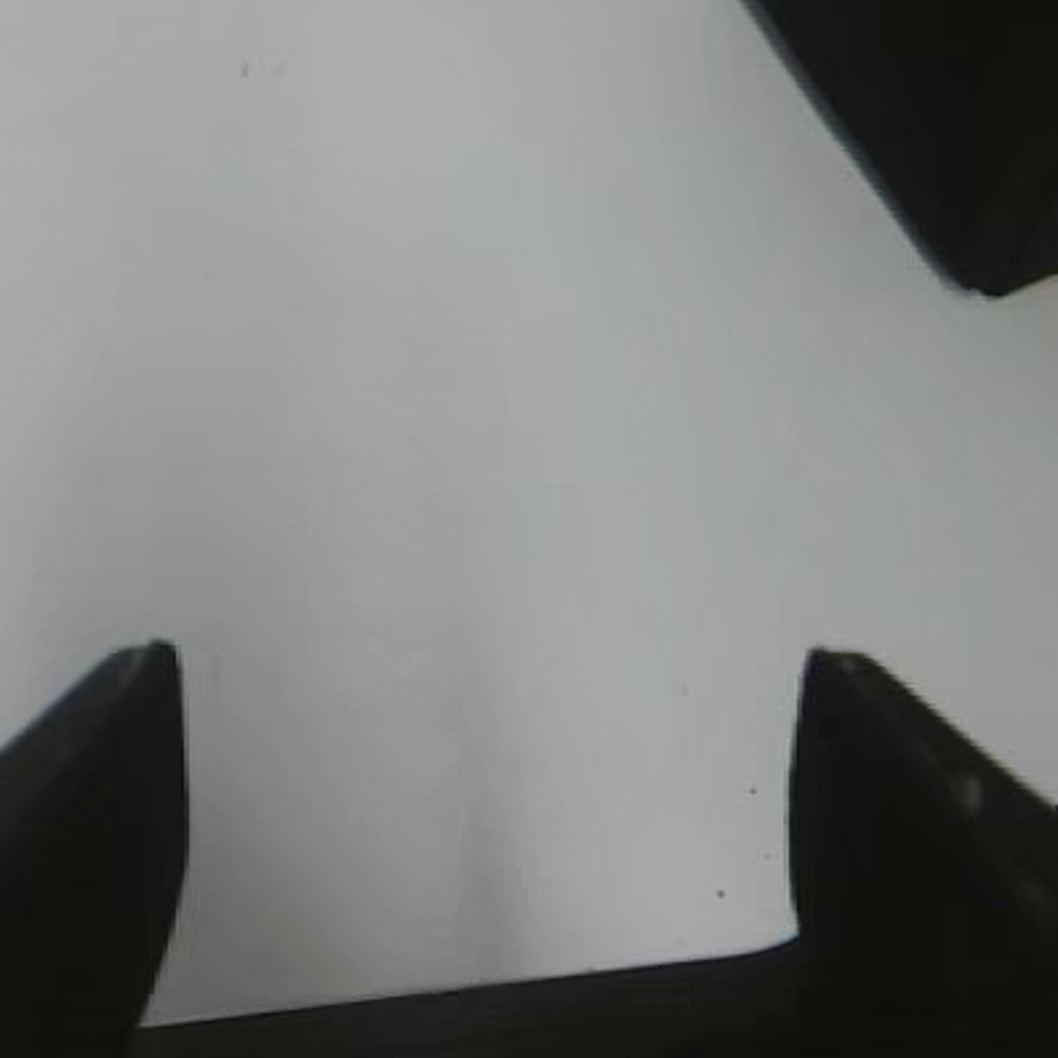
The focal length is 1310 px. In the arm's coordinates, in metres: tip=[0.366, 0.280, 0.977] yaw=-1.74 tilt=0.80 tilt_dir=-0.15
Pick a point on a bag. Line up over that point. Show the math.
Bag: at (1035, 27)
Where the gripper would land: (478, 906)
Offset right in the picture ≈ 0.137 m
Offset up in the picture ≈ 0.202 m
Picture right, in the arm's axes = (cos(yaw), sin(yaw)) = (cos(-1.74), sin(-1.74)) = (-0.168, -0.986)
Picture up, in the arm's axes = (-sin(yaw), cos(yaw)) = (0.986, -0.168)
Move = offset right · picture right + offset up · picture up = 0.137 · (-0.168, -0.986) + 0.202 · (0.986, -0.168) = (0.176, -0.169) m
Target = tip + move = (0.366, 0.280) + (0.176, -0.169) = (0.542, 0.111) m
Distance to move = √(0.176² + (-0.169)²) = 0.244 m
Lined up to begin with (within 0.02 m)? 0.244 ≥ 0.02, so no
